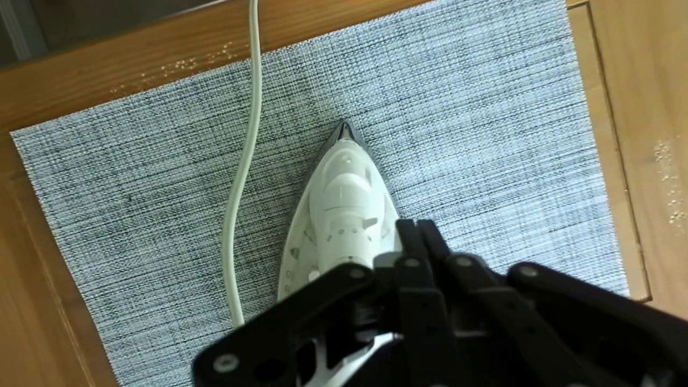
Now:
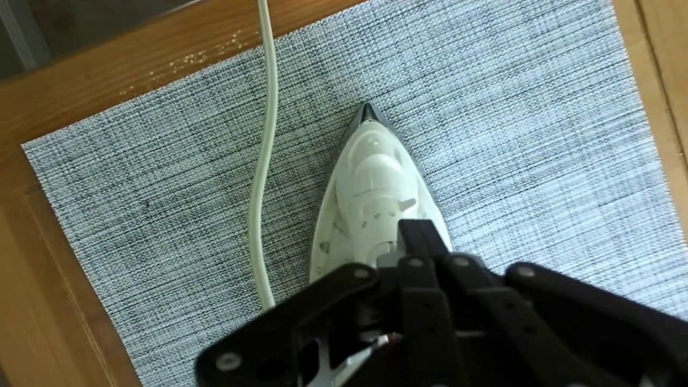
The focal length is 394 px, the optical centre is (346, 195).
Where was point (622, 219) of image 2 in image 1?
[570, 245]
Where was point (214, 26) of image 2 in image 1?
[206, 35]
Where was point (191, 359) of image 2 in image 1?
[162, 347]
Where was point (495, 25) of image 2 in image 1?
[468, 59]
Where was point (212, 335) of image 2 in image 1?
[183, 326]
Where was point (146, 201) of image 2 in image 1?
[129, 195]
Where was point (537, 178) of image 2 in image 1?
[496, 202]
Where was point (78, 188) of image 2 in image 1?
[63, 178]
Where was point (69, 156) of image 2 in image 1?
[57, 147]
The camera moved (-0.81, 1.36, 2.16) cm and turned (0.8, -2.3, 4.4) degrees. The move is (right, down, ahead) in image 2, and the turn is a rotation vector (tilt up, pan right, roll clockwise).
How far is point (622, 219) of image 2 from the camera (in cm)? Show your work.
Same point in image 1: (570, 245)
Lens distortion: small
With the camera's turn undone = (570, 245) rotated by (-0.8, 2.3, -4.4) degrees = (595, 233)
Disparity in x = 595 - 622 = -27 px
Pixels from centre = 595 - 346 = 249 px
Depth = (focal length × move right - pixels from centre × move ahead) / disparity = (394 × (-0.81) - 249 × 2.16) / (-27) = (-319.14 - 537.84) / (-27) = -856.98 / (-27) = 31.7 cm
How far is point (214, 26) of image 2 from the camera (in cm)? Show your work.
Same point in image 1: (206, 35)
Lens distortion: small
With the camera's turn undone = (206, 35) rotated by (-0.8, 2.3, -4.4) degrees = (213, 54)
Disparity in y = 54 - 26 = 28 px
Pixels from centre = 54 - 195 = -141 px
Depth = (focal length × move down - pixels from centre × move ahead) / disparity = (394 × 1.36 - (-141) × 2.16) / 28 = (535.84 - (-304.56)) / 28 = 840.4 / 28 = 30.0 cm
